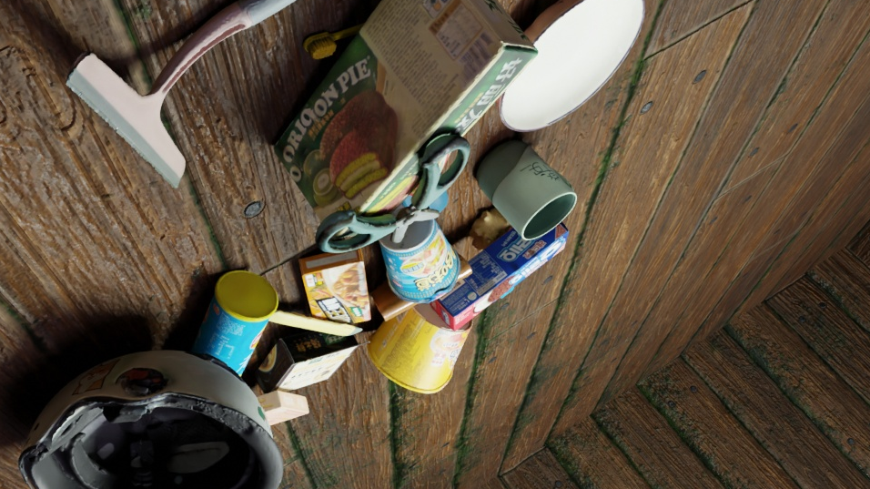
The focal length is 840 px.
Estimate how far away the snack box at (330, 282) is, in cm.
104.7
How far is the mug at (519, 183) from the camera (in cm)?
105.1
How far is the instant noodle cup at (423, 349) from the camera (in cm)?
122.7
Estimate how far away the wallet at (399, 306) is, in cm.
112.3
